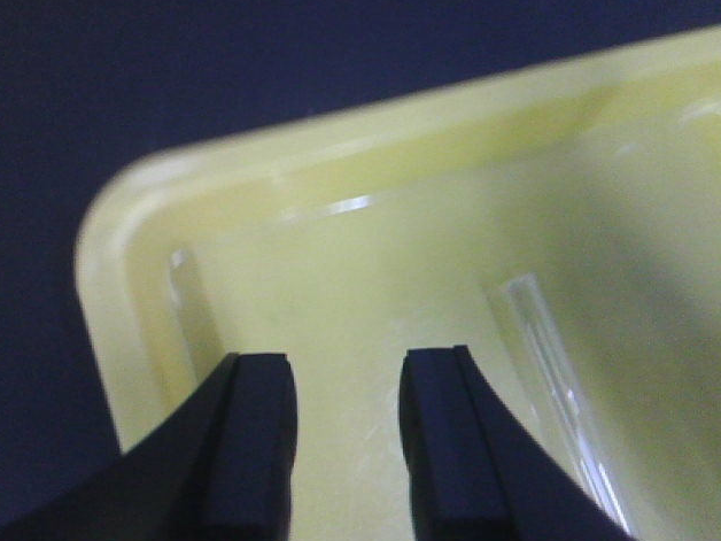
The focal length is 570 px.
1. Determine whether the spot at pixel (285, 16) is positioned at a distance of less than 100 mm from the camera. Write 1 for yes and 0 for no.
0
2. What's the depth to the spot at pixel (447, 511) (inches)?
2.8 in.
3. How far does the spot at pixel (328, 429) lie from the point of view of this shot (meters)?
0.217 m.
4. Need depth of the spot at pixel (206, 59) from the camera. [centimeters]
23.9 cm.
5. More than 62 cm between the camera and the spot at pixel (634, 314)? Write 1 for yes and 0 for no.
0
